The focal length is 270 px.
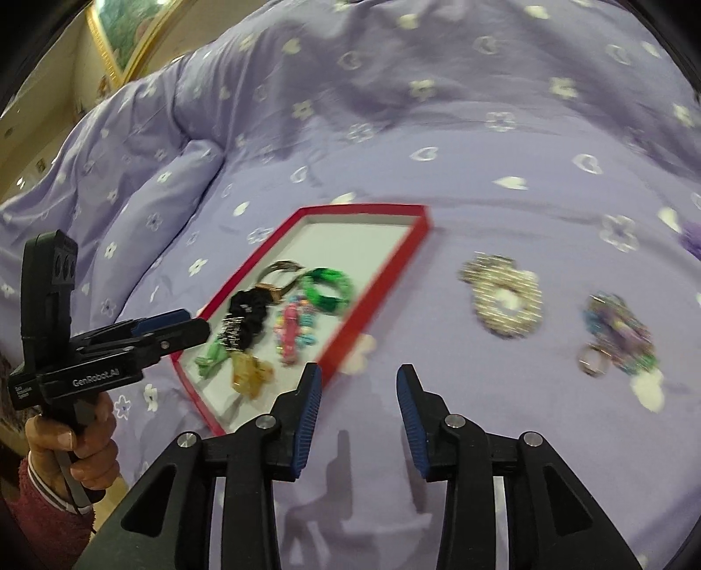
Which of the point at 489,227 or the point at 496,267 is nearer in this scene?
the point at 496,267

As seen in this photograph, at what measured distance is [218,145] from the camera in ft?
2.035

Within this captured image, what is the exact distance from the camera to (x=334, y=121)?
42.6 cm

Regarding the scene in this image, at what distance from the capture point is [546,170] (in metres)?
0.248

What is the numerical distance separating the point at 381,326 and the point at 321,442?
0.103 metres

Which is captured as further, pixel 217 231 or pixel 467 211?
pixel 217 231

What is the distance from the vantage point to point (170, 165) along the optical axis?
565 millimetres

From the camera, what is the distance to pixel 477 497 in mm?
48

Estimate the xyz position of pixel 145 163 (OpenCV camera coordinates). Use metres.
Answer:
(-0.692, -0.453, 0.596)

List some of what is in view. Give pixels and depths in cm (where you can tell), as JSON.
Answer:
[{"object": "red-rimmed tray", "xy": [381, 285], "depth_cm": 22.8}, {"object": "pearl bracelet", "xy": [504, 298]}]

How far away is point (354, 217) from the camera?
33.7 cm

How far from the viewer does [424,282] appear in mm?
235

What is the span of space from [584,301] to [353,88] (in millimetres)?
476

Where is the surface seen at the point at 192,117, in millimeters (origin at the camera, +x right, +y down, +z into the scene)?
(-499, -559, 567)

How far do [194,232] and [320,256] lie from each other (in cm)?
41.4

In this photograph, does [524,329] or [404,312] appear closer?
[524,329]

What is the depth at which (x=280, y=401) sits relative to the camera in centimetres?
9.2
